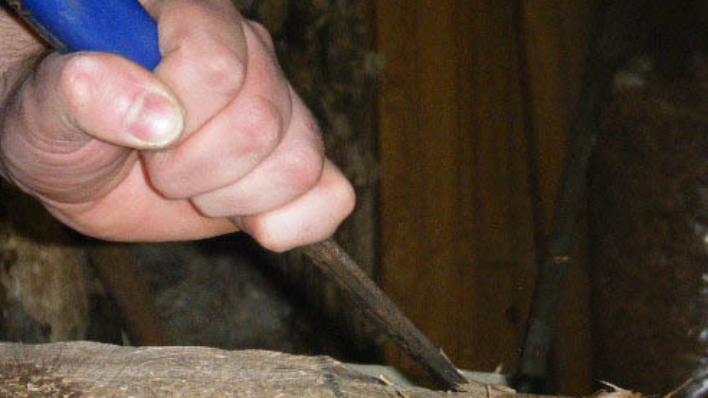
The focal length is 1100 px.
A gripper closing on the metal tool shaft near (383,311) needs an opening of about 10 mm.
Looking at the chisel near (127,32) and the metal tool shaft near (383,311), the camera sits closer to the chisel.
